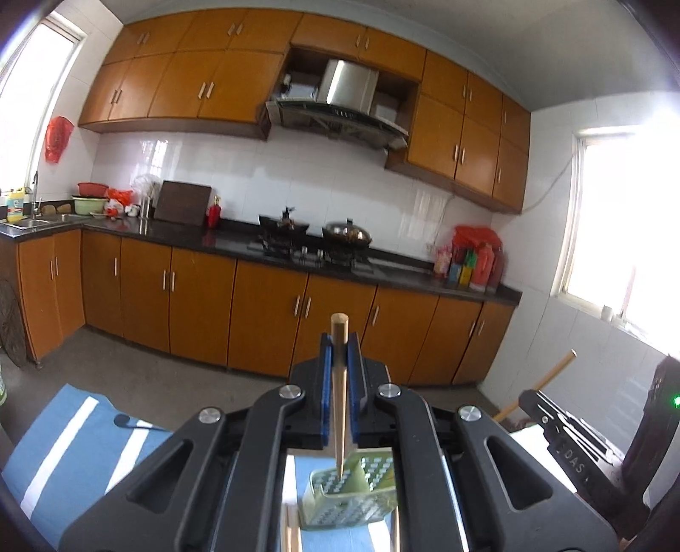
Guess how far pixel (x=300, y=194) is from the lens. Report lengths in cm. 179.4 centimetres
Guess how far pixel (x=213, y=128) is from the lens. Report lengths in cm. 140.1 centimetres
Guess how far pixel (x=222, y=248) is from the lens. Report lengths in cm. 126.3 centimetres
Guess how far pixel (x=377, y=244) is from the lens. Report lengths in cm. 197.6 centimetres
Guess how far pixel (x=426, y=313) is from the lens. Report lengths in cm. 153.3 centimetres
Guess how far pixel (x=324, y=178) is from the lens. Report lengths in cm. 179.6 centimetres
